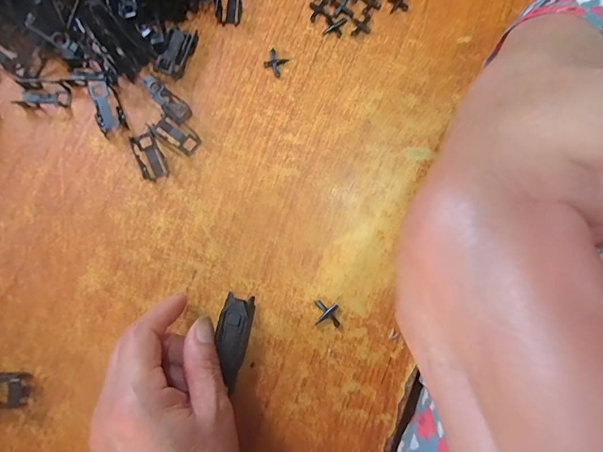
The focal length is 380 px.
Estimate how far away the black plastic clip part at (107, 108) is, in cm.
30.2
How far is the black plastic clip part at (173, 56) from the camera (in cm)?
30.6
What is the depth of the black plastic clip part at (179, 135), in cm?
29.9
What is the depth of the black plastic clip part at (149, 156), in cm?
29.5
